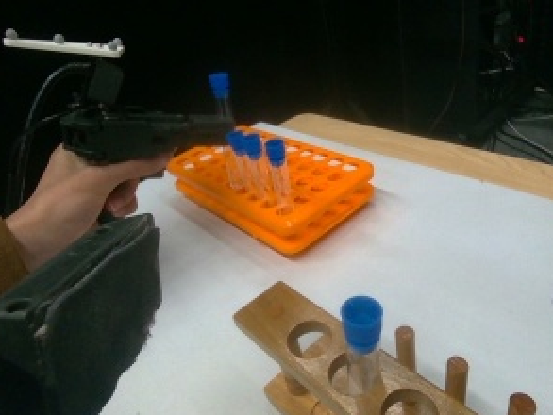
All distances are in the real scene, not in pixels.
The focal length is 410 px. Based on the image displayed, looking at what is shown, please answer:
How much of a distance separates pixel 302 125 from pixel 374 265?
398 millimetres

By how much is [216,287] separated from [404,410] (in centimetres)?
23.7

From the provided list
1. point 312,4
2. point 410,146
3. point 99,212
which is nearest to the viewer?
point 99,212

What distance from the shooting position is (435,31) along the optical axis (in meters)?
1.392

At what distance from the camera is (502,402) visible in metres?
0.231

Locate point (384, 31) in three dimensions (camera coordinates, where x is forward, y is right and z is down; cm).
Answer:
(151.5, 40.7, -66.7)

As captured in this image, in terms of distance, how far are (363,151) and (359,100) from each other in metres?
1.295

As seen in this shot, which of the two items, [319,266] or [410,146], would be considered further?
[410,146]

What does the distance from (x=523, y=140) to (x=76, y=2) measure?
1.629m

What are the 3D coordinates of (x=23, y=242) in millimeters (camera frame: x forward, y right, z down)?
(326, -190, 26)

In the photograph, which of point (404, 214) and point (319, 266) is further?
point (404, 214)

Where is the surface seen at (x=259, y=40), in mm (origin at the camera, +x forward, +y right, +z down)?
(1402, -55, -568)

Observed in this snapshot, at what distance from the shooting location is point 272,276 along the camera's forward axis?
1.229ft

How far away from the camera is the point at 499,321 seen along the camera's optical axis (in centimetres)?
27.6

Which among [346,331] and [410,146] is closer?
[346,331]

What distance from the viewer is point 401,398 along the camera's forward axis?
170mm

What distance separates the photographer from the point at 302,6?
1.506 metres

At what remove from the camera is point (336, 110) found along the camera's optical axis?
1.689m

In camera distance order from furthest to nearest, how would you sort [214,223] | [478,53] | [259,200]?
[478,53]
[214,223]
[259,200]

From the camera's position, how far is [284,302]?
8.91 inches

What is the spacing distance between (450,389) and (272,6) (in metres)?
1.452

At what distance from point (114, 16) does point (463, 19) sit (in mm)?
1069

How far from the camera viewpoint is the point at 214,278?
393mm
